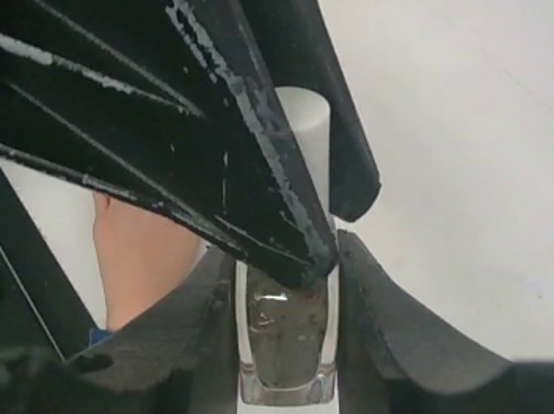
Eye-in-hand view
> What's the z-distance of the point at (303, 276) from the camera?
111 mm
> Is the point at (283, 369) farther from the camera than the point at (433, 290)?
no
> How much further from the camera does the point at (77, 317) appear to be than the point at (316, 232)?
413 mm
